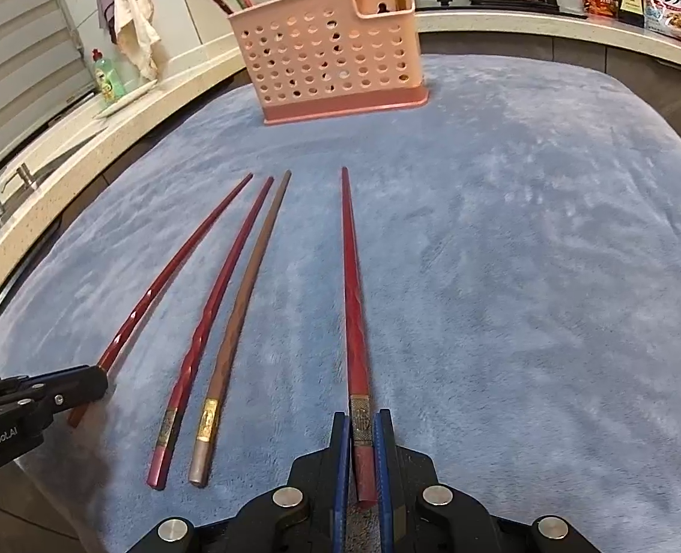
| the red chopstick near <208, 313> distance from viewpoint | 0.20 m |
| the brown chopstick near <241, 313> distance from viewpoint | 0.19 m |
| the soap bottle near <105, 76> distance from viewpoint | 0.86 m |
| the pink perforated utensil basket near <328, 50> distance from viewpoint | 0.32 m |
| the surface at <516, 182> distance from viewpoint | 0.23 m |
| the surface at <498, 247> distance from viewpoint | 0.19 m |
